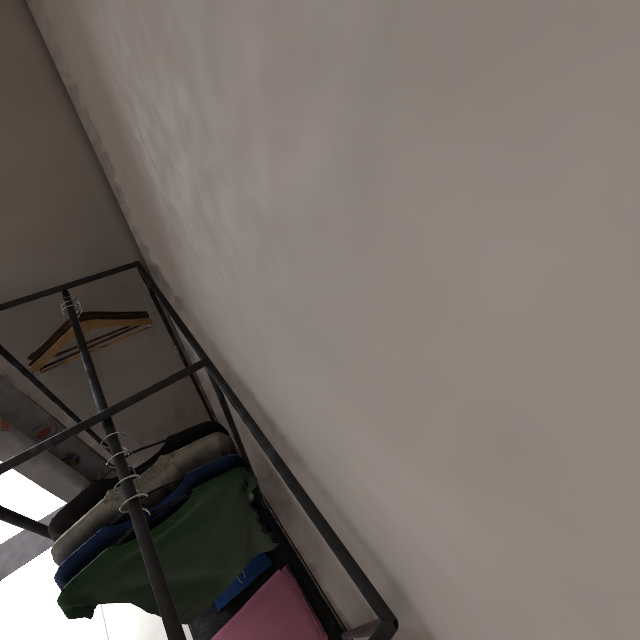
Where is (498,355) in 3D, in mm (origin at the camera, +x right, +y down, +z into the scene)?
(97, 19, 160)

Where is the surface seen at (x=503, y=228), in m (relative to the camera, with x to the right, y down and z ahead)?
(0.081, -0.041, 0.131)

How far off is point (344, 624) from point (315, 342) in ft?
6.52

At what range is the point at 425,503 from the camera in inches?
11.63

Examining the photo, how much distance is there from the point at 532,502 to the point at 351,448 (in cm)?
22.6

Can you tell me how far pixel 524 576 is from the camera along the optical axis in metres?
0.23

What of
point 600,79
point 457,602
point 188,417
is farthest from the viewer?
point 188,417

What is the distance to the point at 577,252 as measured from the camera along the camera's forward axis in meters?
0.11

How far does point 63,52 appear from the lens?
28.66 inches

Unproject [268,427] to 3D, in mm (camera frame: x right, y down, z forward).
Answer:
(-136, 285, 781)

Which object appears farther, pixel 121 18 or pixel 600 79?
pixel 121 18

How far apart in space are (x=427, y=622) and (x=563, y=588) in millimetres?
385

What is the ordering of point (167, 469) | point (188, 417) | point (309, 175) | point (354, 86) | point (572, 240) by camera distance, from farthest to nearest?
1. point (188, 417)
2. point (167, 469)
3. point (309, 175)
4. point (354, 86)
5. point (572, 240)

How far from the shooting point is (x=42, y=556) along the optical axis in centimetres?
184.3

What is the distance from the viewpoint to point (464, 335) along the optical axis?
6.75 inches

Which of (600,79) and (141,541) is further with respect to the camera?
(141,541)

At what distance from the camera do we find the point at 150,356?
65.51 inches

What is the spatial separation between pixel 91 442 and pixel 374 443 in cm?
204.0

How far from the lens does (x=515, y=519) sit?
0.673 feet

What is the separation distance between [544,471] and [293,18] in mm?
296

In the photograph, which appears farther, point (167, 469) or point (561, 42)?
point (167, 469)

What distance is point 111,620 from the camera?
64.45 inches

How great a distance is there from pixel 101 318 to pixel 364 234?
135.0 centimetres
